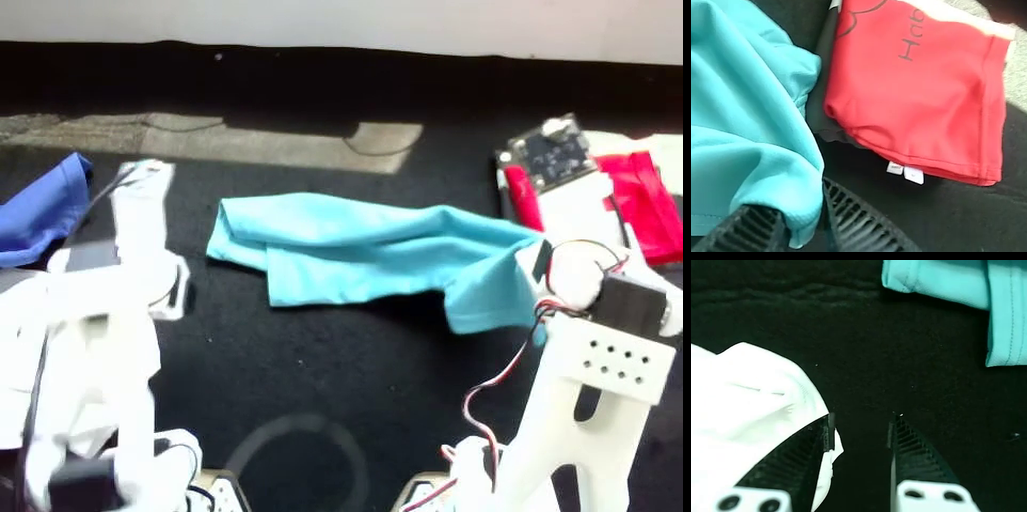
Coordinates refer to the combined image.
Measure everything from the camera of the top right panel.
Could you tell me whether the folded red shirt at column 924, row 94 would fit into a gap 8.2 centimetres wide? Answer yes or no. No
Tell me how far into the scene the folded red shirt at column 924, row 94 sits, measured from the camera. Measure in cm. 27.0 centimetres
